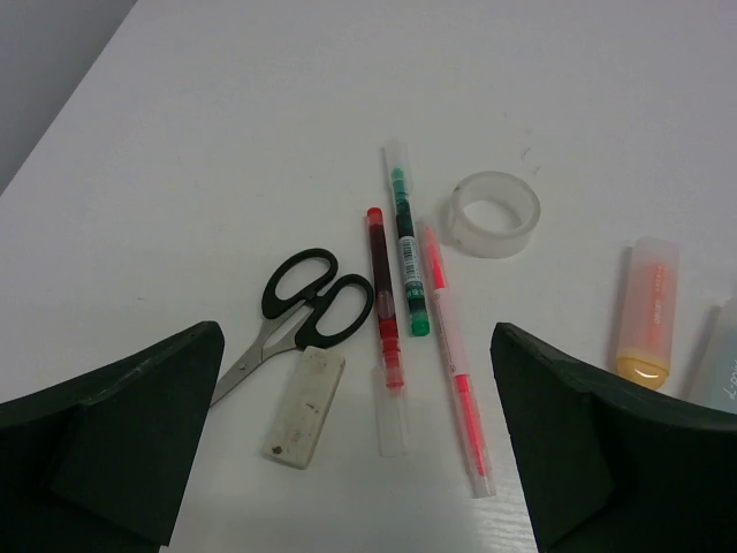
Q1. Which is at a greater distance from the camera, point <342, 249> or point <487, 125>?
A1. point <487, 125>

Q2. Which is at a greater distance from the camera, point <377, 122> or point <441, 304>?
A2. point <377, 122>

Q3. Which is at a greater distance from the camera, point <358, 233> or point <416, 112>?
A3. point <416, 112>

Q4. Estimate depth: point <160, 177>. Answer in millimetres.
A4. 300

